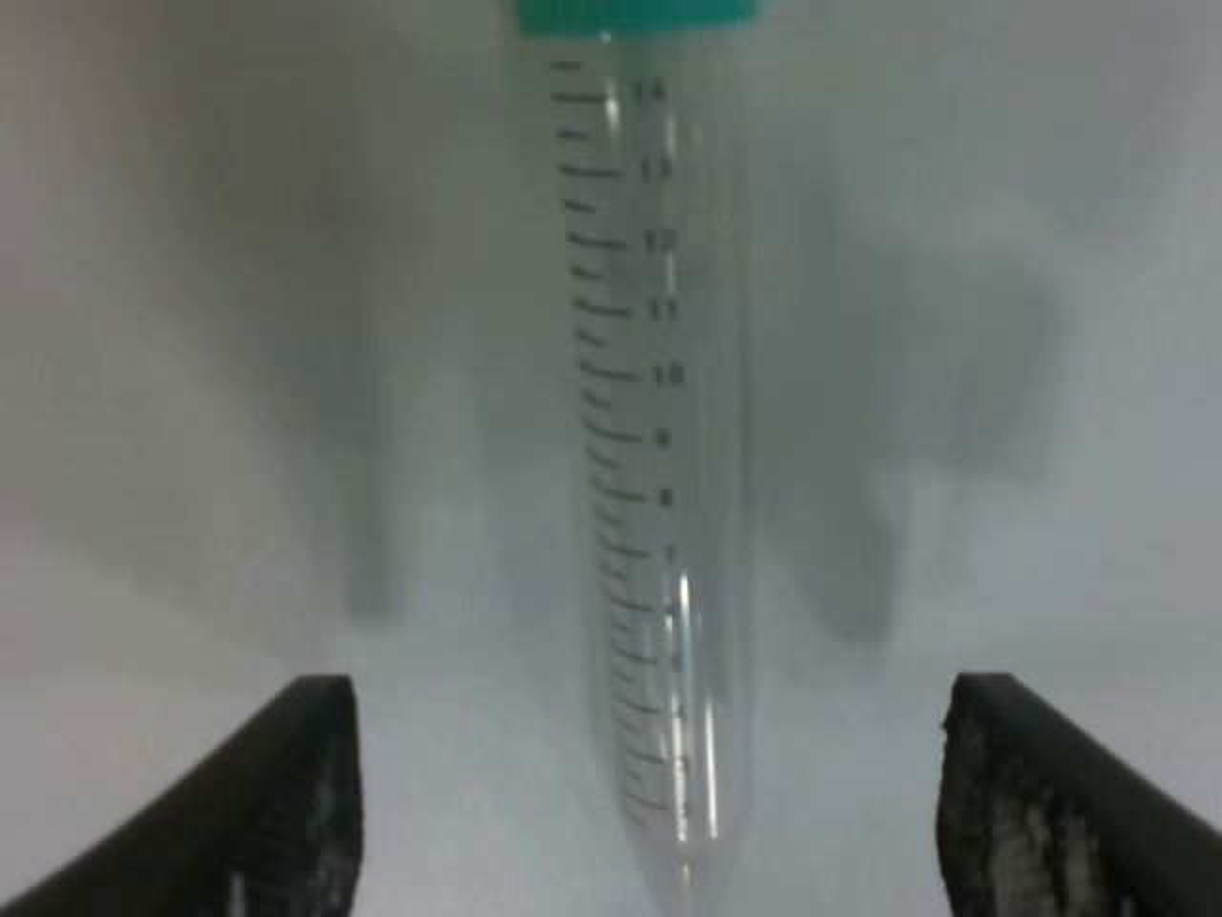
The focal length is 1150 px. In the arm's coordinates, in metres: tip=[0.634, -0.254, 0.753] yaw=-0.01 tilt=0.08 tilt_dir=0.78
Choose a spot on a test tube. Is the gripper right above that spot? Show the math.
Test tube: at (650, 480)
Where the gripper would land: (631, 636)
Offset right in the image ~ 0.002 m
Offset up in the image ~ 0.021 m
Image right, in the arm's axes = (cos(yaw), sin(yaw)) = (cos(-0.01), sin(-0.01)) = (1.000, -0.010)
Image up, in the arm's axes = (-sin(yaw), cos(yaw)) = (0.010, 1.000)
Move = offset right * image right + offset up * image up = 0.002 * (1.000, -0.010) + 0.021 * (0.010, 1.000) = (0.002, 0.021) m
New position = tip + move = (0.634, -0.254) + (0.002, 0.021) = (0.636, -0.233) m
Length of the move = sqrt(0.002**2 + 0.021**2) = 0.021 m
Lined up (within 0.02 m)? 0.021 >= 0.02, so no
